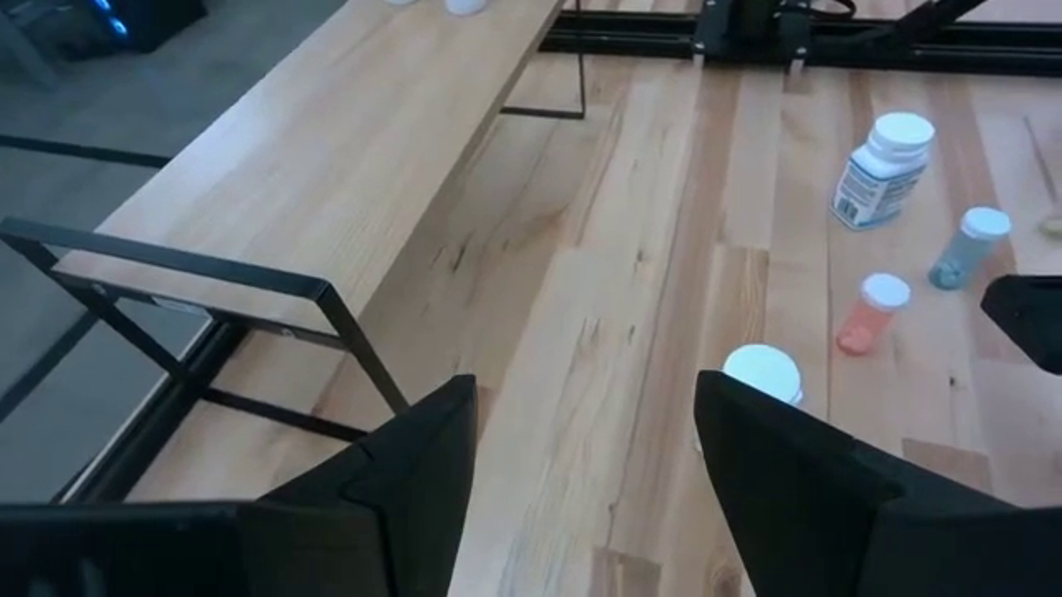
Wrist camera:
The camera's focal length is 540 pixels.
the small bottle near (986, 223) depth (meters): 0.359
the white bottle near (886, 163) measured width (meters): 0.055
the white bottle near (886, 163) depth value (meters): 0.401
